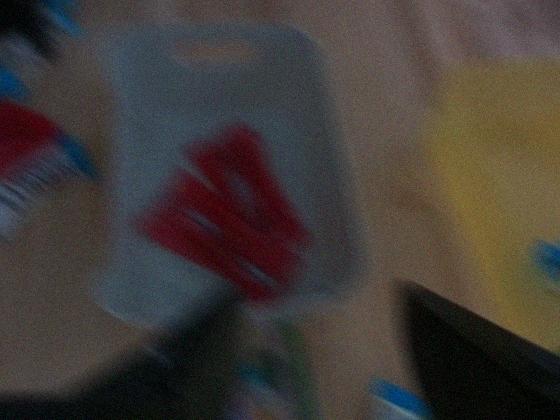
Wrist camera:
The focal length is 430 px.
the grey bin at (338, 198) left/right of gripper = right
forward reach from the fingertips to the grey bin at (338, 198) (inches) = 6
